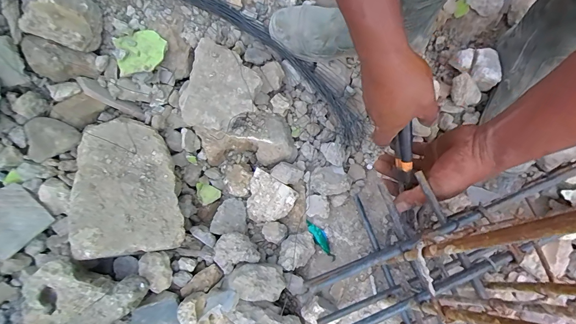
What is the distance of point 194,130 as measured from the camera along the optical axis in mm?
509

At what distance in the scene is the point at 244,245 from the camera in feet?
1.508

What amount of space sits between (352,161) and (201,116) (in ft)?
0.877

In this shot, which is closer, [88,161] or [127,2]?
[88,161]

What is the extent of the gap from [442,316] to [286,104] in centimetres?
36.3

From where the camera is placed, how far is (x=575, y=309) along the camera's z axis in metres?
0.197

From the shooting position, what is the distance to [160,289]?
44.5 cm

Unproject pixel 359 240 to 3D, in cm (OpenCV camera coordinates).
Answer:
(11.4, 12.6, 50.4)

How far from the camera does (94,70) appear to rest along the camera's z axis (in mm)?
466

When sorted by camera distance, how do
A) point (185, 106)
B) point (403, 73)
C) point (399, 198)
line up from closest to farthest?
1. point (403, 73)
2. point (399, 198)
3. point (185, 106)

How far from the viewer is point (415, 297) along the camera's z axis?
32.6 centimetres

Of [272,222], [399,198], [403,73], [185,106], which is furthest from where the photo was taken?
[272,222]

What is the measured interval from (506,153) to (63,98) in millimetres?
578

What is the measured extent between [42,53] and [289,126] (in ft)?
1.199

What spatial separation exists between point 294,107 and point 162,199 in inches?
10.50

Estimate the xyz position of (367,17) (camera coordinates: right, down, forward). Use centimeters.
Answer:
(7.5, -13.6, 29.7)

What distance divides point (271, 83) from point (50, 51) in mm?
309

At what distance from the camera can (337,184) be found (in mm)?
503

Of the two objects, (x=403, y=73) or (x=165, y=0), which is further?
(x=165, y=0)

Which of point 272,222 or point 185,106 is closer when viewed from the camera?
point 185,106

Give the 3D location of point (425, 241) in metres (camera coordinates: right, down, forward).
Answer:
(0.125, 0.073, 0.286)

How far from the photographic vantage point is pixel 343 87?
574 millimetres

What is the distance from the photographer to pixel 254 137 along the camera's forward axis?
50.8 cm
